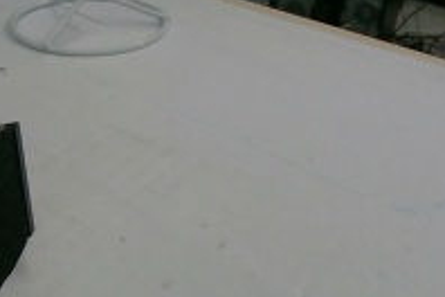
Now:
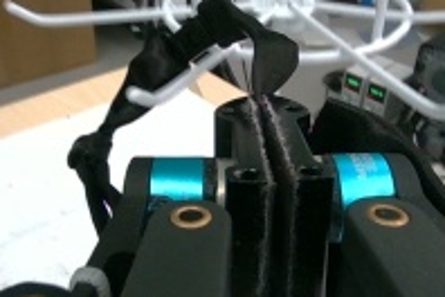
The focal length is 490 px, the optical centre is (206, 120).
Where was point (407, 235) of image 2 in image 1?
on the gripper
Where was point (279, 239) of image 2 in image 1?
out of view
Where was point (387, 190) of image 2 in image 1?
out of view
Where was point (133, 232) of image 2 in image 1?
on the gripper
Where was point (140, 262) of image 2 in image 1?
on the gripper
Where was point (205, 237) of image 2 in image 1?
on the gripper
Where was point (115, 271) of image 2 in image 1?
on the gripper
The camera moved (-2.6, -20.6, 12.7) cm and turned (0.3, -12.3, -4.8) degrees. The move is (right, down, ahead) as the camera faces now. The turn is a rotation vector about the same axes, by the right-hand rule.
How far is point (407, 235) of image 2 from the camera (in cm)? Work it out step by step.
In image 1: it moves with the camera, so can't triangulate
Depth by eye ≈ 6.5 cm
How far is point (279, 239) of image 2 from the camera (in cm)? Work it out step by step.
In image 1: out of view, so can't triangulate
Depth by eye ≈ 8.1 cm
